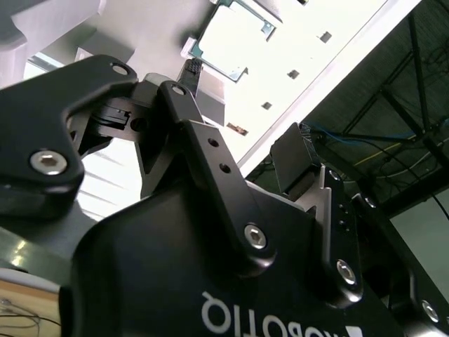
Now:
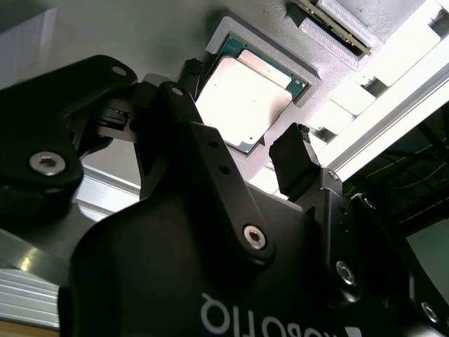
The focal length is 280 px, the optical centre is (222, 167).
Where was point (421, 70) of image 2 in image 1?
[353, 22]
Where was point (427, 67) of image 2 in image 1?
[356, 20]
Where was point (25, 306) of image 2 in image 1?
hidden
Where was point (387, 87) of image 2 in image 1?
[332, 35]
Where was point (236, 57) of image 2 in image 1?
[229, 6]
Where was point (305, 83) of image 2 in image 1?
[273, 26]
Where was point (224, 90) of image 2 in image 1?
[221, 30]
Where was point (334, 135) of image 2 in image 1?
[299, 73]
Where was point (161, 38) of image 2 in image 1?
out of view
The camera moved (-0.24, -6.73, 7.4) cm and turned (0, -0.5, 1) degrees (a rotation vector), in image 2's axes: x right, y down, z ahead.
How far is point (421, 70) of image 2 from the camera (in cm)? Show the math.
Match in image 1: (353, 22)
Lens distortion: small
Corrected for the turn = (353, 22) rotated by (0, 0.5, -1) degrees = (353, 19)
Parallax in x = 353 - 421 = -68 px
Pixels from centre = 353 - 222 = 131 px
Depth = (focal length * move right - pixels from centre * move ahead) / parallax = (280 * (-0.24) - 131 * 7.4) / (-68) = (-67.2 - 969.4) / (-68) = -1036.6 / (-68) = 15.2 cm
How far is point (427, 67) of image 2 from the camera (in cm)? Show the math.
Match in image 1: (356, 20)
Lens distortion: small
Corrected for the turn = (356, 20) rotated by (0, 0.5, -1) degrees = (356, 17)
Parallax in x = 356 - 427 = -71 px
Pixels from centre = 356 - 222 = 134 px
Depth = (focal length * move right - pixels from centre * move ahead) / parallax = (280 * (-0.24) - 134 * 7.4) / (-71) = (-67.2 - 991.6) / (-71) = -1058.8 / (-71) = 14.9 cm
